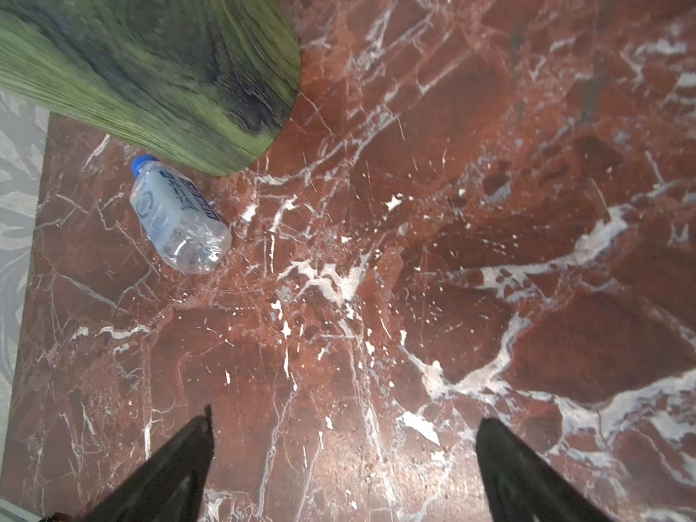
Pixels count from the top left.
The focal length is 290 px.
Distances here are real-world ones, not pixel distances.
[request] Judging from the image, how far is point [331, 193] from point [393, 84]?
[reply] Best guess: 103 millimeters.
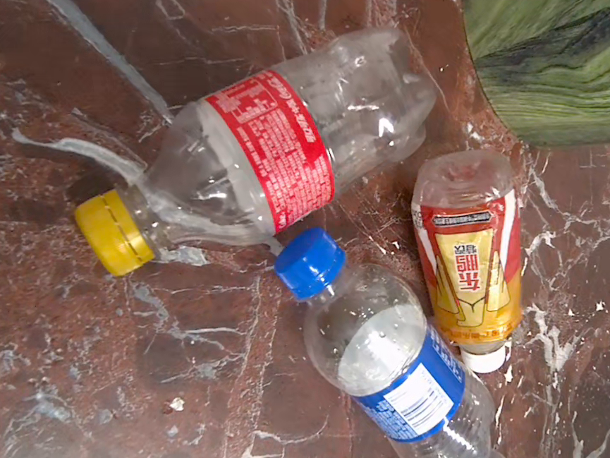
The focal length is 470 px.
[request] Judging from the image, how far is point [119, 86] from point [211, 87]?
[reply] Best guess: 39 millimeters.
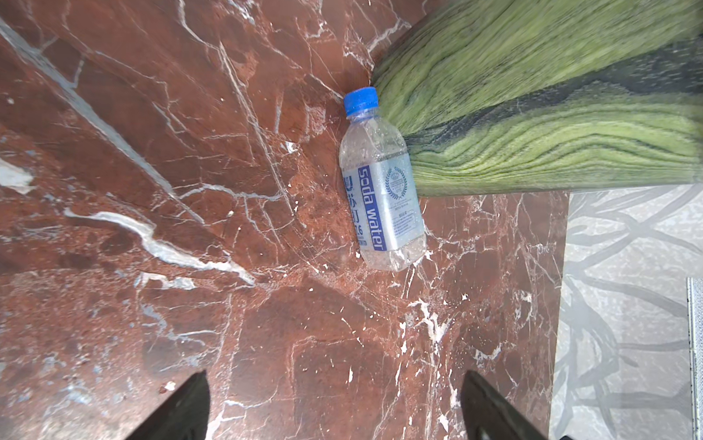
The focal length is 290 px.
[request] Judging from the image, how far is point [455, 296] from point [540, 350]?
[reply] Best guess: 338 millimeters.
